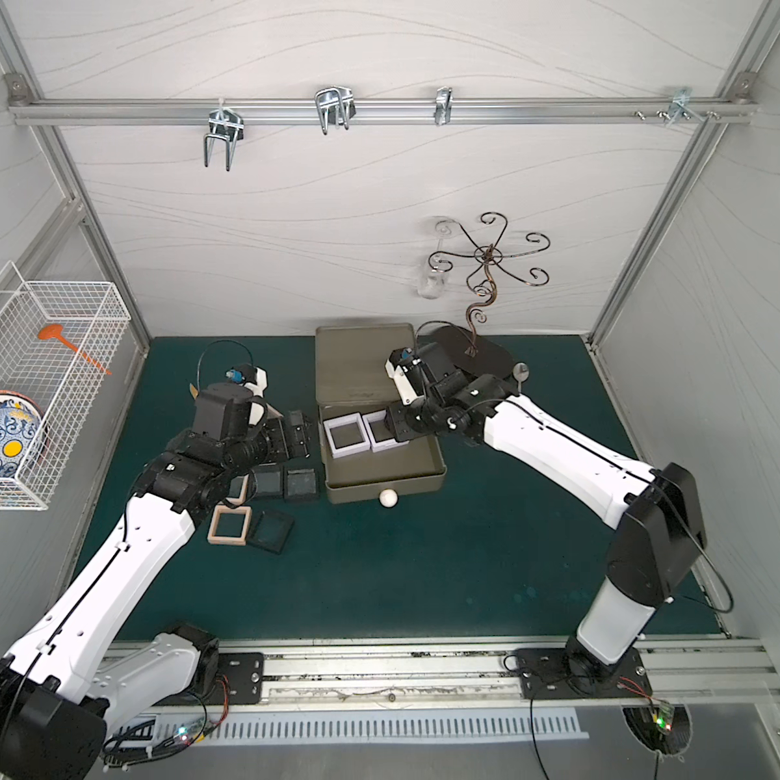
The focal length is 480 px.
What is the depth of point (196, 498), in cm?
51.2
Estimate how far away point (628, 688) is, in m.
0.738
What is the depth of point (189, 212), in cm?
99.1
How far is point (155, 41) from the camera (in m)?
0.768
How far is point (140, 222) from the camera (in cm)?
100.6
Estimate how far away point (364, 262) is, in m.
1.113
